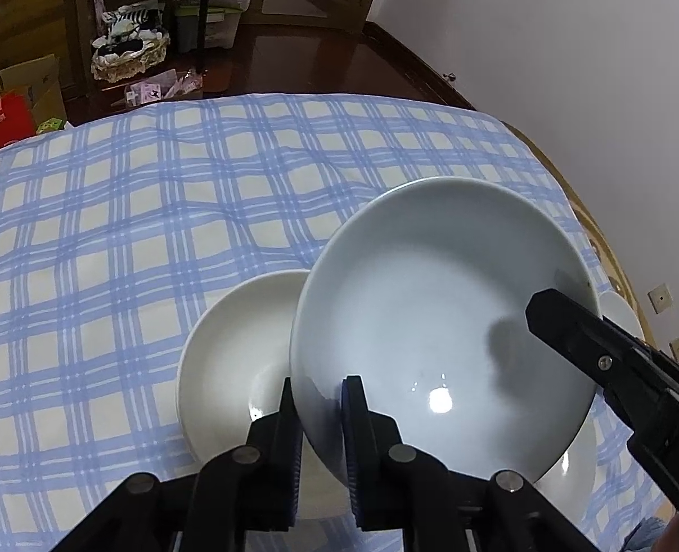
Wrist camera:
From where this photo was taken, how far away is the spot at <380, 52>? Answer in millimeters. 1713
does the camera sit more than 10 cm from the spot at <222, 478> no
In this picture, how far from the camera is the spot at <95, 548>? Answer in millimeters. 38
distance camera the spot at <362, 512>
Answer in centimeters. 6.2
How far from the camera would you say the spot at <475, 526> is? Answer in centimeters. 6.0
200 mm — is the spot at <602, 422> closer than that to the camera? no
